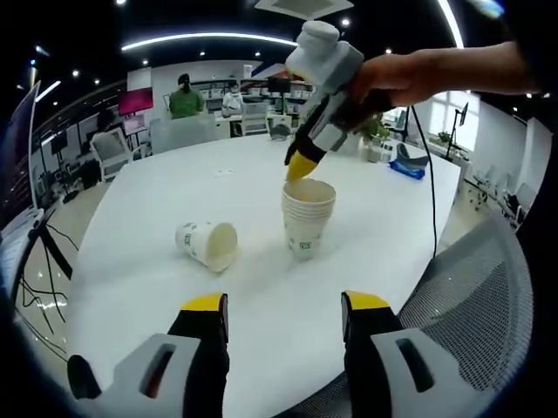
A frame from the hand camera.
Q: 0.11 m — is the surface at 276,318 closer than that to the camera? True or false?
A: false
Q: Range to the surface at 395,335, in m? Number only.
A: 0.052
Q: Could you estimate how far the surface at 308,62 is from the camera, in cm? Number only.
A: 14.2
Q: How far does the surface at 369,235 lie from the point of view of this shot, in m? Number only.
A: 0.343
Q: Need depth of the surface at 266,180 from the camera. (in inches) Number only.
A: 21.4
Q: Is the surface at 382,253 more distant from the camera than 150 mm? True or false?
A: true
